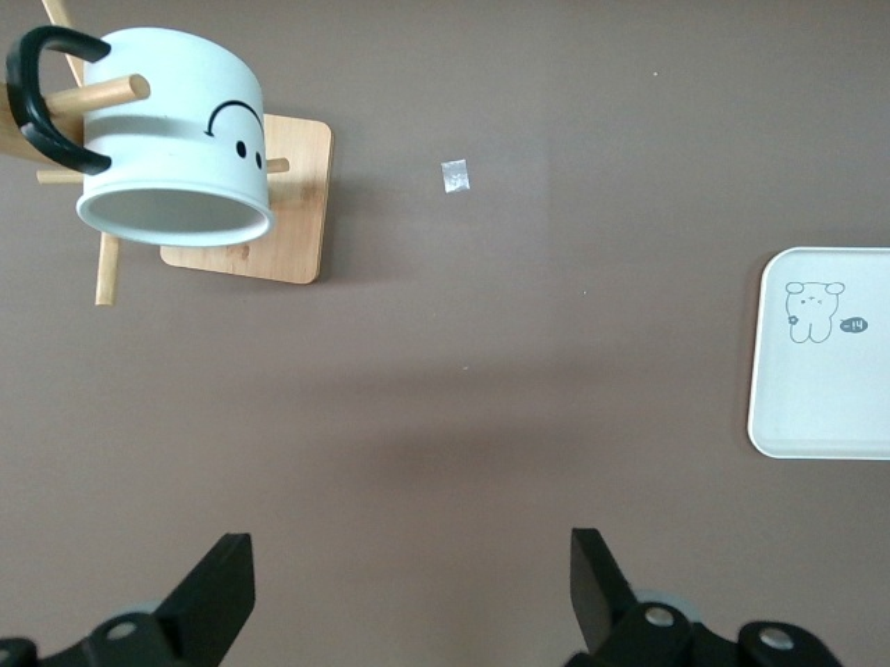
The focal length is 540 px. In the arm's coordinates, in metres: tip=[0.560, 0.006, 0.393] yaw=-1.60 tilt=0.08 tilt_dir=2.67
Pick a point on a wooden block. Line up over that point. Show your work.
Wooden block: at (285, 256)
Spot straight below the gripper: (452, 338)
Offset right in the image ~ -0.166 m
Offset up in the image ~ 0.087 m
Image right, in the arm's axes = (cos(yaw), sin(yaw)) = (cos(-1.60), sin(-1.60)) = (-0.029, -1.000)
Image up, in the arm's axes = (-sin(yaw), cos(yaw)) = (1.000, -0.029)
Move = offset right * image right + offset up * image up = -0.166 * (-0.029, -1.000) + 0.087 * (1.000, -0.029) = (0.092, 0.163) m
Target = tip + move = (0.560, 0.006) + (0.092, 0.163) = (0.652, 0.169) m
Distance to move = sqrt(0.092**2 + 0.163**2) = 0.187 m
Lined up already (within 0.02 m)? 0.187 >= 0.02, so no
